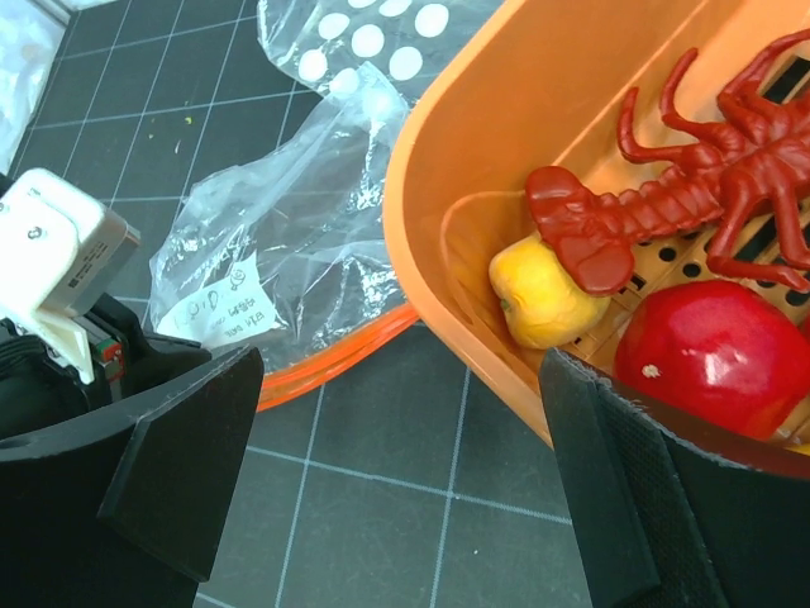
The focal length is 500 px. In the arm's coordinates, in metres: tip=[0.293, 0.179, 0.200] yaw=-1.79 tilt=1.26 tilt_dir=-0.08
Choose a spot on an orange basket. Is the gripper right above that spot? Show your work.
Orange basket: at (527, 100)
Where the gripper would land: (519, 427)
Error right in the picture ~ 0.038 m
Error up in the picture ~ 0.136 m
Picture right, in the arm's axes = (cos(yaw), sin(yaw)) = (cos(-1.79), sin(-1.79)) = (-0.217, -0.976)
Picture up, in the arm's axes = (-sin(yaw), cos(yaw)) = (0.976, -0.217)
Move = error right * picture right + error up * picture up = 0.038 * (-0.217, -0.976) + 0.136 * (0.976, -0.217) = (0.124, -0.067) m
Goal = tip + move = (0.293, 0.179) + (0.124, -0.067) = (0.417, 0.112) m
Length of the move = sqrt(0.124**2 + (-0.067)**2) = 0.141 m
Lined up (within 0.02 m)? 0.141 >= 0.02, so no
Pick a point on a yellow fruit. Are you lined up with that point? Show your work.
Yellow fruit: at (547, 309)
Where the gripper would land: (519, 427)
Error right in the picture ~ 0.033 m
Error up in the picture ~ 0.047 m
Picture right, in the arm's axes = (cos(yaw), sin(yaw)) = (cos(-1.79), sin(-1.79)) = (-0.217, -0.976)
Picture up, in the arm's axes = (-sin(yaw), cos(yaw)) = (0.976, -0.217)
Move = error right * picture right + error up * picture up = 0.033 * (-0.217, -0.976) + 0.047 * (0.976, -0.217) = (0.039, -0.042) m
Goal = tip + move = (0.293, 0.179) + (0.039, -0.042) = (0.332, 0.137) m
Length of the move = sqrt(0.039**2 + (-0.042)**2) = 0.057 m
Lined up (within 0.02 m)? 0.057 >= 0.02, so no
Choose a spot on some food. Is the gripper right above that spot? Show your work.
Food: at (706, 347)
Where the gripper would land: (519, 427)
Error right in the picture ~ 0.096 m
Error up in the picture ~ 0.017 m
Picture right, in the arm's axes = (cos(yaw), sin(yaw)) = (cos(-1.79), sin(-1.79)) = (-0.217, -0.976)
Picture up, in the arm's axes = (-sin(yaw), cos(yaw)) = (0.976, -0.217)
Move = error right * picture right + error up * picture up = 0.096 * (-0.217, -0.976) + 0.017 * (0.976, -0.217) = (-0.004, -0.097) m
Goal = tip + move = (0.293, 0.179) + (-0.004, -0.097) = (0.289, 0.082) m
Length of the move = sqrt((-0.004)**2 + (-0.097)**2) = 0.097 m
Lined up (within 0.02 m)? 0.097 >= 0.02, so no
